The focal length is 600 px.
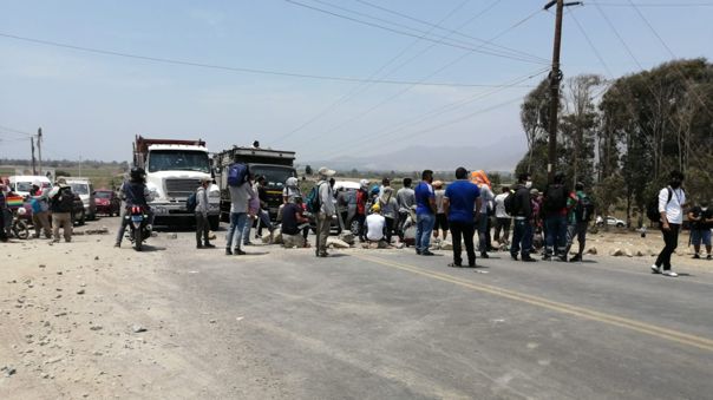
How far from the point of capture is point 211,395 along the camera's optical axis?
4.68 m

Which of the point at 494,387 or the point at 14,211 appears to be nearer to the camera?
the point at 494,387

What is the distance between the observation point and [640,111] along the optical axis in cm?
5153

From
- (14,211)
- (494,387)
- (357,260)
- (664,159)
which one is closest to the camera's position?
(494,387)

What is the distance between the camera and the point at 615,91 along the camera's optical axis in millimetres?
52656

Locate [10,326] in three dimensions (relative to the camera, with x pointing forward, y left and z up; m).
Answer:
(6.59, 3.83, -1.40)

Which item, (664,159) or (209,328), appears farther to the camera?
(664,159)

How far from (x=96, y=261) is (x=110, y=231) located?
420 inches

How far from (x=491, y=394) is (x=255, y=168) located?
20.9 meters

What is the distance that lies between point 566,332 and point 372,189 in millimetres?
12793

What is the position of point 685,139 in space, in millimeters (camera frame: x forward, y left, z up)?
(45344, -25031, 4584)

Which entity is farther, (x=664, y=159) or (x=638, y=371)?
(x=664, y=159)

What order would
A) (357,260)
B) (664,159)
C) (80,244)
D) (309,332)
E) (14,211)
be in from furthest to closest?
1. (664,159)
2. (14,211)
3. (80,244)
4. (357,260)
5. (309,332)

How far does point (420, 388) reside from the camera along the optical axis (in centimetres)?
480

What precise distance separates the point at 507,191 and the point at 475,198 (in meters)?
4.46

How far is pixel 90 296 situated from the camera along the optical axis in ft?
27.2

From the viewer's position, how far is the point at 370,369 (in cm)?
527

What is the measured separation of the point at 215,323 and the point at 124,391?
2.15m

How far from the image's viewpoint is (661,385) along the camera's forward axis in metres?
4.82

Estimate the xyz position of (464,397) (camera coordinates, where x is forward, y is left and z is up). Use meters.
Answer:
(4.61, -0.84, -1.53)

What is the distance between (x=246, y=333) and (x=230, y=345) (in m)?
0.46

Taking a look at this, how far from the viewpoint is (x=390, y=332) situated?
649 centimetres

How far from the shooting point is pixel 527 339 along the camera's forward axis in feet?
20.2
